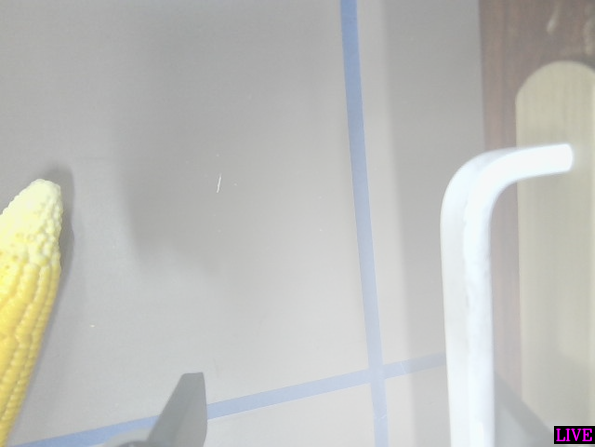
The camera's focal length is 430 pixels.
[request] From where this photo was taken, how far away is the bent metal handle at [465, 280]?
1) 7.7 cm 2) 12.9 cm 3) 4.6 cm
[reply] 2)
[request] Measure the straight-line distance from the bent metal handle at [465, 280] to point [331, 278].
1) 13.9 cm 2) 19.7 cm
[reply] 1)
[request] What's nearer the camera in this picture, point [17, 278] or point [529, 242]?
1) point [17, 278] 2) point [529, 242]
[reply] 2)
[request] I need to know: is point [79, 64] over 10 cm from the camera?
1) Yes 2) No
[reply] 1)
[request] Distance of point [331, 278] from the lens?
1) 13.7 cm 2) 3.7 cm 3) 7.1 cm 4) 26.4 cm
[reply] 4)
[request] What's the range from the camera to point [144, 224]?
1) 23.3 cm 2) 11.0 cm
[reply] 1)
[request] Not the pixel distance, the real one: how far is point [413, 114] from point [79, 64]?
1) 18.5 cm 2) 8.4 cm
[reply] 1)
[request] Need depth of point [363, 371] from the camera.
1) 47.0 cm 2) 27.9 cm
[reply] 2)
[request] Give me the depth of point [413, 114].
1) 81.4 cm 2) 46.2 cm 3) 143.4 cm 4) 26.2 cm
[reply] 4)
